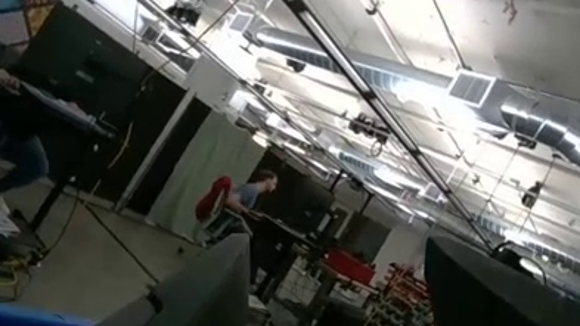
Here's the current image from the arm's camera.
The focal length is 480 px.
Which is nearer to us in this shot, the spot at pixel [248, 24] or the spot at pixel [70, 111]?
The spot at pixel [70, 111].

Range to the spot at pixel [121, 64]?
Roughly 3.14 m.

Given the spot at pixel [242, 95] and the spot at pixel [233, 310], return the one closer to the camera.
The spot at pixel [233, 310].

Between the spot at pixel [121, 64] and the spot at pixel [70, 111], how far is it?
Roughly 0.50 m.

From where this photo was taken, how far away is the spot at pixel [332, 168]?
Roughly 5.41 m.

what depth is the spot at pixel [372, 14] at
Roughly 3.85 m.

